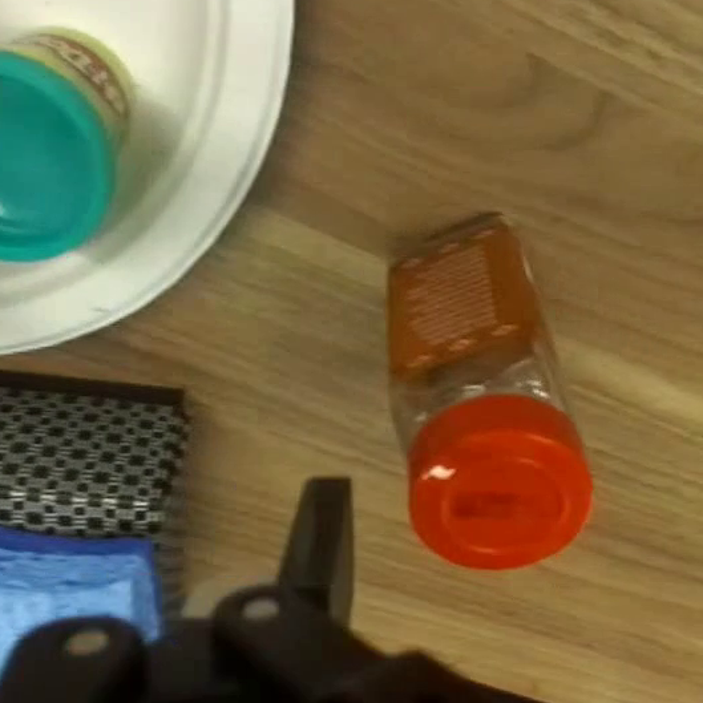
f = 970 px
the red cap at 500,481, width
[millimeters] 41 millimetres.
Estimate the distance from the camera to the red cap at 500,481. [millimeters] 223 millimetres.
